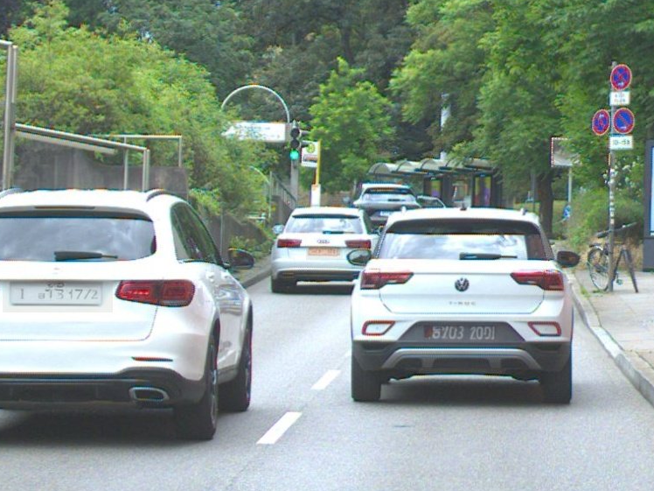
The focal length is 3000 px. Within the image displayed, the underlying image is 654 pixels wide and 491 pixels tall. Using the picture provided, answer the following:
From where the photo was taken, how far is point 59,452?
737 inches

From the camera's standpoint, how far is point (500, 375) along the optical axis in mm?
23351

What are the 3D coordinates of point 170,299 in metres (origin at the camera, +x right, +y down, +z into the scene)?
(-0.96, 0.33, 18.41)

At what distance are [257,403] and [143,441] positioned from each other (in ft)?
9.26

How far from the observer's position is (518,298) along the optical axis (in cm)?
2272

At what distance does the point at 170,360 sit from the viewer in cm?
1844

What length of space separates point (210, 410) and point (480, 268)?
14.2ft

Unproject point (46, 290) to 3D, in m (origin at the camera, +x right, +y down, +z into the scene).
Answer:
(-1.71, 0.27, 18.49)

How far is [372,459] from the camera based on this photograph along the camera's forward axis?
59.7ft

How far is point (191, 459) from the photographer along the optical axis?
59.2ft

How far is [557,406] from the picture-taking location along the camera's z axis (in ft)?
75.9

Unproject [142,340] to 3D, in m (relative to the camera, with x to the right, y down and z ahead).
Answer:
(-1.13, 0.58, 18.41)

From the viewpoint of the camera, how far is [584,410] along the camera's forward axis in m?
22.6

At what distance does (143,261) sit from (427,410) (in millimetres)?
4498

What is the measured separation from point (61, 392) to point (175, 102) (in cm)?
3154

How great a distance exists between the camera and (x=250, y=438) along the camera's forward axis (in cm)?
1957
